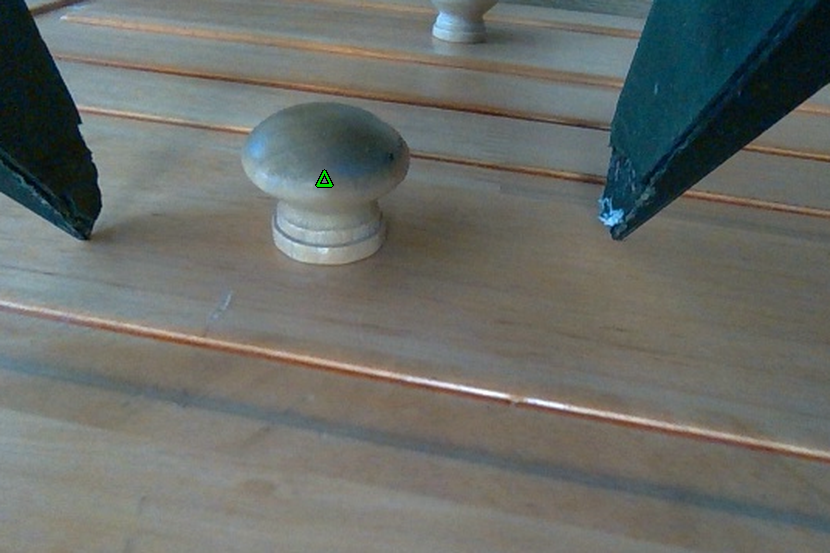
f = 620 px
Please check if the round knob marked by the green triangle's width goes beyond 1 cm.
yes
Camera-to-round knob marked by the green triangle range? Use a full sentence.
The round knob marked by the green triangle sits about 8.6 cm away.
